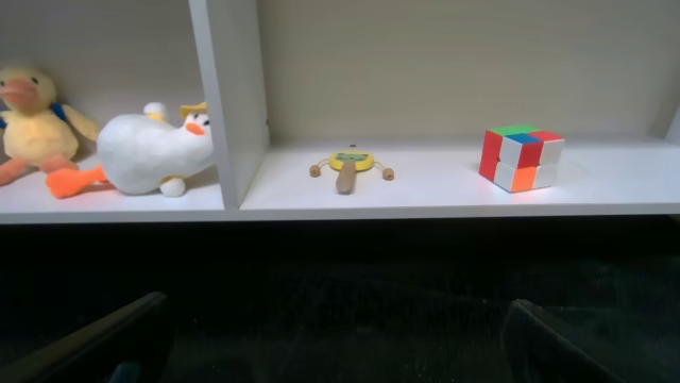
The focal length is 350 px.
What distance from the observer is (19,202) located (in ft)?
1.073

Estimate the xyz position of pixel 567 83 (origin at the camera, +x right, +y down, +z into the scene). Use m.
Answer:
(0.302, -0.146, 0.453)

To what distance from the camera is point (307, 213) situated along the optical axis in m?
0.309

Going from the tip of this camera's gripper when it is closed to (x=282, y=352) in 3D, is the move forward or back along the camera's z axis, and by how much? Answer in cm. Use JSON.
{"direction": "forward", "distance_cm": 18.3}

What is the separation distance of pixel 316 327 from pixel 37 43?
43.8 cm

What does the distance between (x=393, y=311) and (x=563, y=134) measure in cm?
36.3

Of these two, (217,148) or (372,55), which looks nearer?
(217,148)

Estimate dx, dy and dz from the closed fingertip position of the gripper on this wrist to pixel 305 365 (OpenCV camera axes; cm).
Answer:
(-2.6, 10.3, 17.2)

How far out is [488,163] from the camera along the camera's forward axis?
1.149 ft

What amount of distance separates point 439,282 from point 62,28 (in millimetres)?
492

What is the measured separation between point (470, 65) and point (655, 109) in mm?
272

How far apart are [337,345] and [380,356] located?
0.037 m

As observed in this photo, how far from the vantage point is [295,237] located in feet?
1.383

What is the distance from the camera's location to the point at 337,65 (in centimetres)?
43.4

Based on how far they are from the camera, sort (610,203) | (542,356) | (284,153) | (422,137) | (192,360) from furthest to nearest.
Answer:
(422,137)
(284,153)
(610,203)
(192,360)
(542,356)

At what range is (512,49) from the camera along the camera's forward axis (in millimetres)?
432

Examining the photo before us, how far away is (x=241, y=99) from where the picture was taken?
13.12 inches

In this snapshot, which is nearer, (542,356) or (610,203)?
(542,356)

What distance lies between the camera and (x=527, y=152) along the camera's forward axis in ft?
1.000

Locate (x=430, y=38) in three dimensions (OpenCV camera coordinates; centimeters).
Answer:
(11.3, -19.0, 42.3)

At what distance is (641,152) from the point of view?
1.384ft

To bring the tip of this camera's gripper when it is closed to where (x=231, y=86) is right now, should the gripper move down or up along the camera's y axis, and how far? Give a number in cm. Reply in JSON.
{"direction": "up", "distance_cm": 12.4}

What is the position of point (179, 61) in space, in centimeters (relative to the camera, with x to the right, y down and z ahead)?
(-18.5, -15.5, 40.2)

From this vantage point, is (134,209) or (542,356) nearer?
(542,356)

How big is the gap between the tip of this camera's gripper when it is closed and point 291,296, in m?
0.251

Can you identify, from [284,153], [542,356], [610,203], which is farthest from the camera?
[284,153]

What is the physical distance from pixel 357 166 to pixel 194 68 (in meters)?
0.224
